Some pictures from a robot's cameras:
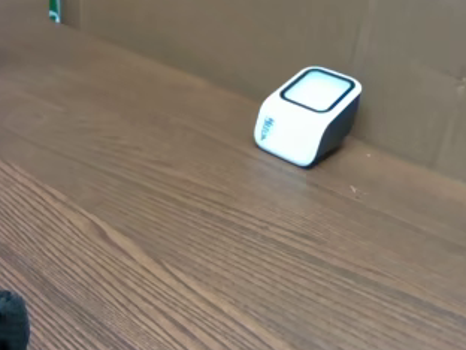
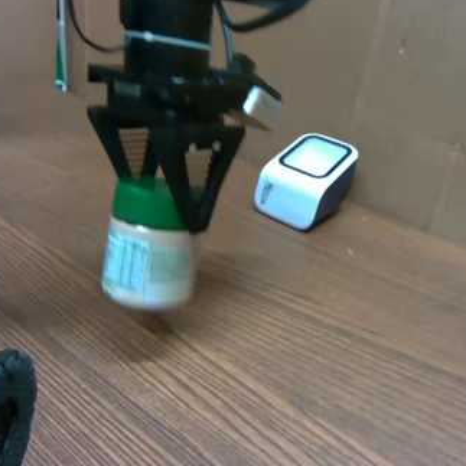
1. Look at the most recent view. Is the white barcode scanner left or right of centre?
right
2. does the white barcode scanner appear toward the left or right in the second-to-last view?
right
